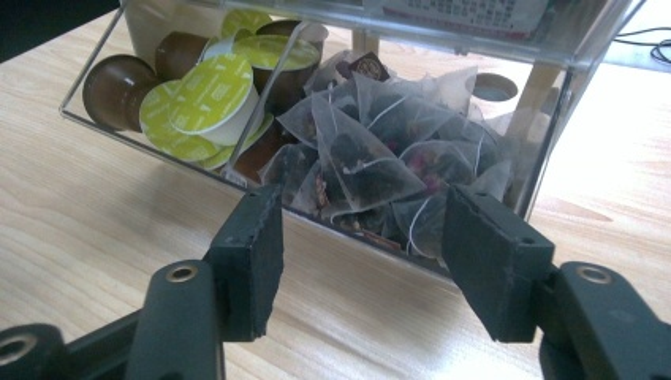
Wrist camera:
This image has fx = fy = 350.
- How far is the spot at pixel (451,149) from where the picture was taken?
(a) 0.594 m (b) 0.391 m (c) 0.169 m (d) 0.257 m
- c
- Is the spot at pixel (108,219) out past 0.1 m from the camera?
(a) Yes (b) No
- a
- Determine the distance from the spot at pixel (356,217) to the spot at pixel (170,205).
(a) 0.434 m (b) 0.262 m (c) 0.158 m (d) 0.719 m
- c
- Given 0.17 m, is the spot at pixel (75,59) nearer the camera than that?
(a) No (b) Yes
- a
